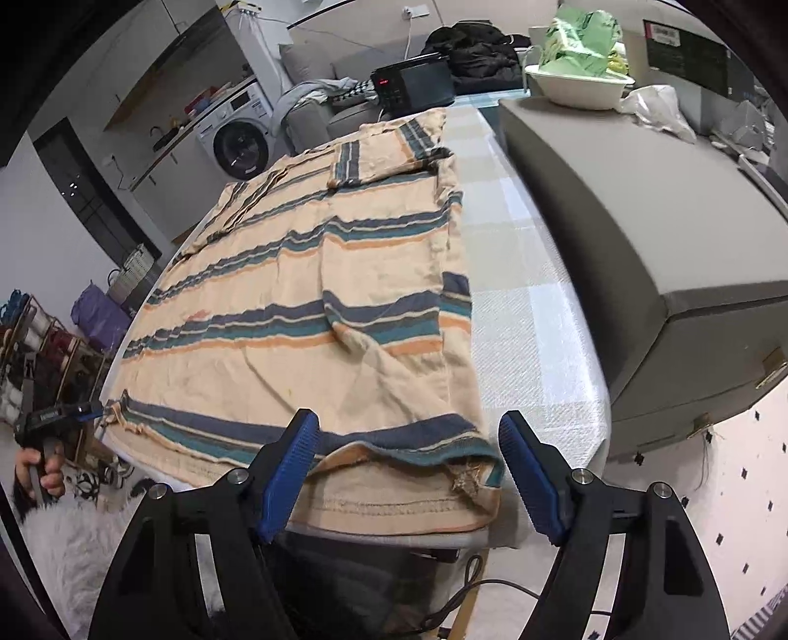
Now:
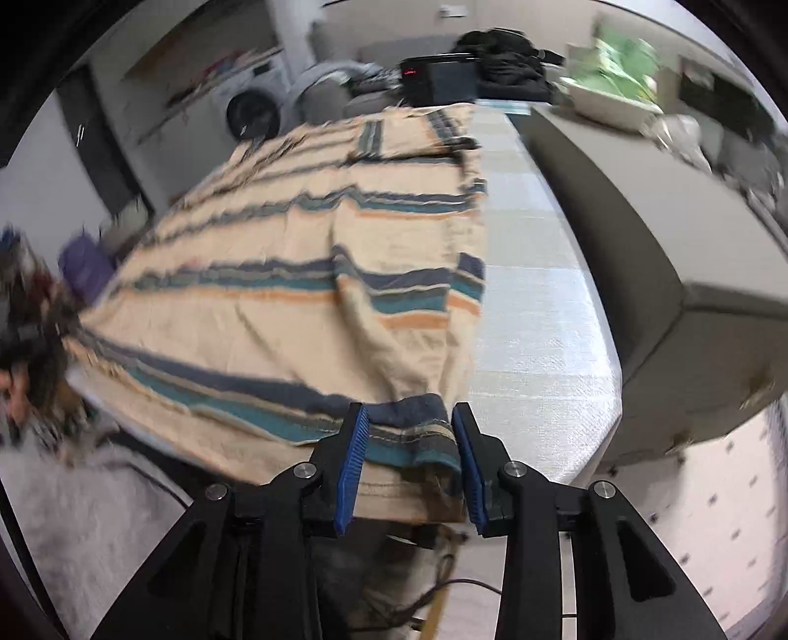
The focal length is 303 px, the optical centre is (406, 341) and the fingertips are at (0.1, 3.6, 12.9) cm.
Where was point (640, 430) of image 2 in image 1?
[657, 422]
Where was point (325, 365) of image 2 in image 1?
[337, 405]
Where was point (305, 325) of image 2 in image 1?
[311, 369]
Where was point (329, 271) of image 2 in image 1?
[323, 311]
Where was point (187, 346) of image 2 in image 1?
[206, 401]
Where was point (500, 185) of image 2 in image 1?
[476, 194]
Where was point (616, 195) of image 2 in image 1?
[588, 192]
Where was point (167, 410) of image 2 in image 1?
[197, 461]
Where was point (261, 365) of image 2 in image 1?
[279, 413]
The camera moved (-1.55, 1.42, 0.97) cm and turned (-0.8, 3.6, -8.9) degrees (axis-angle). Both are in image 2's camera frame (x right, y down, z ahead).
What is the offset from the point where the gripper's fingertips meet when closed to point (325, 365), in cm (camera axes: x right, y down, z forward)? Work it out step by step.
In image 1: (337, 405)
Lens distortion: too large to triangulate
Estimated depth ≈ 15.4 cm
Right of the camera = (x − centre x) × depth / focal length = (325 − 406) × 15.4 / 303 = -4.1 cm
Down from the camera = (y − centre y) × depth / focal length = (365 − 341) × 15.4 / 303 = 1.2 cm
Offset = (right, down, depth) − fingertips = (-4.1, 1.2, 15.4) − (0.1, 3.6, 12.9) = (-4.2, -2.4, 2.5) cm
Would the fingertips close on that exact spot? no
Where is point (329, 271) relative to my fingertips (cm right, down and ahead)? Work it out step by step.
In image 1: (323, 311)
Lens distortion: too large to triangulate
Estimated depth ≈ 19.7 cm
Right of the camera ≈ -5.2 cm
Down from the camera ≈ -4.7 cm
Offset = (right, down, depth) − fingertips = (-5.2, -4.7, 19.7) − (0.1, 3.6, 12.9) = (-5.3, -8.3, 6.8) cm
Would the fingertips close on that exact spot? no
